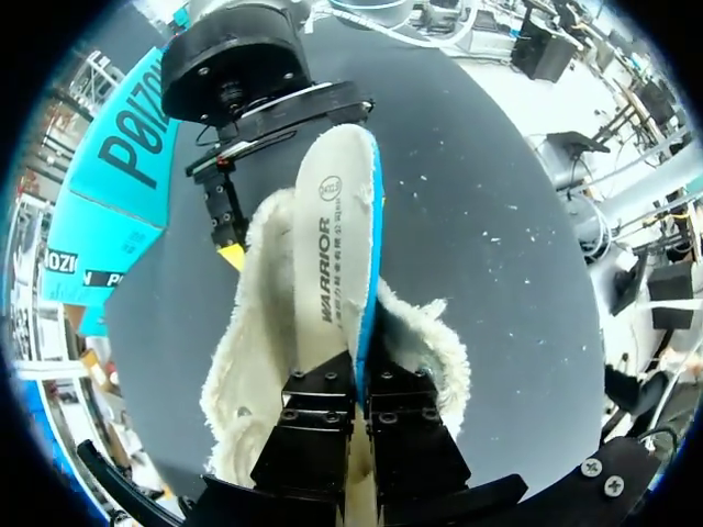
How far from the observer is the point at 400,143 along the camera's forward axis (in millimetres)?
180

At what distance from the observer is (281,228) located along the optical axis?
0.14 metres

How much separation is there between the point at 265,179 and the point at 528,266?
0.24 meters

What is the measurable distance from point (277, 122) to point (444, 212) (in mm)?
134

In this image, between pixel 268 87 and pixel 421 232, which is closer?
pixel 268 87

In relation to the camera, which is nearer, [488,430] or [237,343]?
[237,343]

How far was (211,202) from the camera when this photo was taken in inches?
5.13

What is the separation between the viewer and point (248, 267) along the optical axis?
12.4 cm

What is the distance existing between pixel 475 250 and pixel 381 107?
164mm

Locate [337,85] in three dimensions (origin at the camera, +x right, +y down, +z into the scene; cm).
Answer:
(-1.4, -10.6, 9.9)

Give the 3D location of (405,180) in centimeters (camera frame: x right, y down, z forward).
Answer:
(3.5, -7.4, 17.4)

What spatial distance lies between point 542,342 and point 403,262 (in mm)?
138

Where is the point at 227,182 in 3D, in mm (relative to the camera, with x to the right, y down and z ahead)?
(-92, -62, 132)

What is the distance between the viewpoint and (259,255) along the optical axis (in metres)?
0.13

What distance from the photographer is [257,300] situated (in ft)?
0.39

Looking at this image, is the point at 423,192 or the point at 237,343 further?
the point at 423,192

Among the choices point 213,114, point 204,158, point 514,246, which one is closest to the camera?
point 213,114

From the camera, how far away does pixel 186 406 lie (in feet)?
0.56

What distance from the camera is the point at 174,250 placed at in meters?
0.20

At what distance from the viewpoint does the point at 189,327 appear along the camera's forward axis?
0.18m

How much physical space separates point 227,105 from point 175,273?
0.19 meters

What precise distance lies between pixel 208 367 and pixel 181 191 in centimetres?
20.6

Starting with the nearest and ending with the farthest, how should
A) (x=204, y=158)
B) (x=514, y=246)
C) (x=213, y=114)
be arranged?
(x=213, y=114)
(x=204, y=158)
(x=514, y=246)
